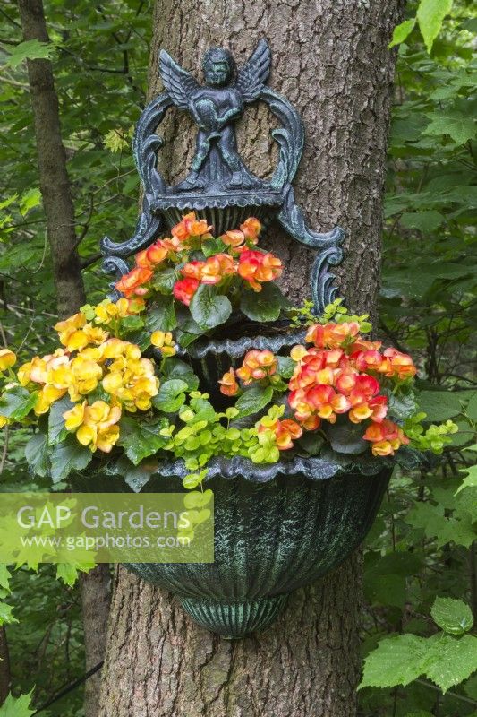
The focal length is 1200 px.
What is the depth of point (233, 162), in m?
1.675
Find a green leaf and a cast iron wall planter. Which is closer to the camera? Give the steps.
Green leaf: at (395, 661), depth: about 158.1 cm
Cast iron wall planter: at (249, 496), depth: about 142.2 cm
Depths: 142.2 < 158.1
Answer: cast iron wall planter
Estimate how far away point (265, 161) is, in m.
1.689
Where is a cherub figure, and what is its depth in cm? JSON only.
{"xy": [217, 113], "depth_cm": 167.6}
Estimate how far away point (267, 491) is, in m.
1.419
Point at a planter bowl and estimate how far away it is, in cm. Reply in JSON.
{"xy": [268, 536], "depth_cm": 145.1}
